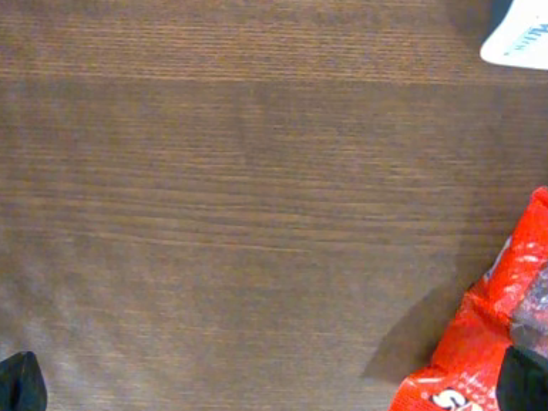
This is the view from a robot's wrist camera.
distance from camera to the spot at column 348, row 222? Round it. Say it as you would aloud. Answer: twenty-nine centimetres
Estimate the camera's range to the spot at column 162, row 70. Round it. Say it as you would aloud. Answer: twenty-nine centimetres
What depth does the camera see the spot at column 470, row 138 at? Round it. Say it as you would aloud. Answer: twenty-eight centimetres
